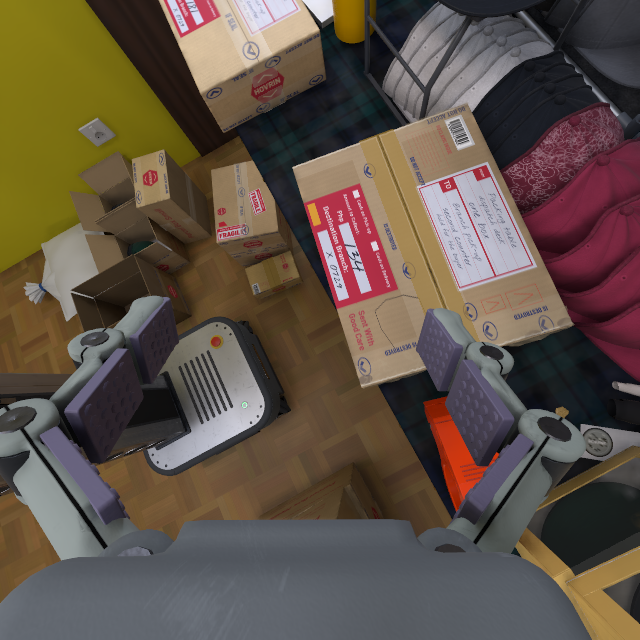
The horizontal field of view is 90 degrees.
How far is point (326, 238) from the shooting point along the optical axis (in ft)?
1.368

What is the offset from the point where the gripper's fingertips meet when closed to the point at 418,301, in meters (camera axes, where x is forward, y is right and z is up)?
(0.245, 0.127, 0.024)

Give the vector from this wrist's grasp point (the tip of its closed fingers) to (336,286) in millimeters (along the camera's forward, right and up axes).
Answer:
(264, 29, 44)

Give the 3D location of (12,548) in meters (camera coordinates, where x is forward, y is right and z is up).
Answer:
(1.308, -1.257, -0.934)

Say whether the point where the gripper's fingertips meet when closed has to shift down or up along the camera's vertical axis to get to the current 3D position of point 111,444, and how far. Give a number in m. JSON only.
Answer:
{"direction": "down", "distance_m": 0.035}

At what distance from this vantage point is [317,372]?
4.119 feet

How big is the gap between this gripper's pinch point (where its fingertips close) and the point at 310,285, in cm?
119.3

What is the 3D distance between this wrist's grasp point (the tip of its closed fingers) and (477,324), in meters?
0.299

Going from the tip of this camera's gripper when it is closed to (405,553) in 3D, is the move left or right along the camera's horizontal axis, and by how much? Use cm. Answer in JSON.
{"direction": "right", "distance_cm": 2.1}

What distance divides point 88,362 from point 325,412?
1.182m

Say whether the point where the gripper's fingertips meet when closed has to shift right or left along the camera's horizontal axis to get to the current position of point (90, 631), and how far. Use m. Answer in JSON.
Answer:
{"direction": "left", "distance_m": 0.018}

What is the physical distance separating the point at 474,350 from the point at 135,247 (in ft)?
5.061

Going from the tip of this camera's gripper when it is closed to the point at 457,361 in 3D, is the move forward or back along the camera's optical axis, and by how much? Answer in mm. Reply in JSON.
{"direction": "back", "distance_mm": 23}

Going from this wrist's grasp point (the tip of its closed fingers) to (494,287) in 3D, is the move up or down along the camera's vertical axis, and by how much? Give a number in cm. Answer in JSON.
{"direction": "up", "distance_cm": 4.0}

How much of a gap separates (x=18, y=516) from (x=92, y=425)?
1895mm

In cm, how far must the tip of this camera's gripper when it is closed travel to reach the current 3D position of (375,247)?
29.2

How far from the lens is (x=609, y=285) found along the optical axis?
1.305 feet

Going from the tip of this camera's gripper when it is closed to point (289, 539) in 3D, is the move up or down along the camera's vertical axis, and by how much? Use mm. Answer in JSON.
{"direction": "down", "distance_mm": 32}

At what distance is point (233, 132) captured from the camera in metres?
1.477

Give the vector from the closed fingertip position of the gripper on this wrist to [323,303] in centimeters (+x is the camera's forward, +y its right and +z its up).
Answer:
(116.2, 2.2, 6.9)
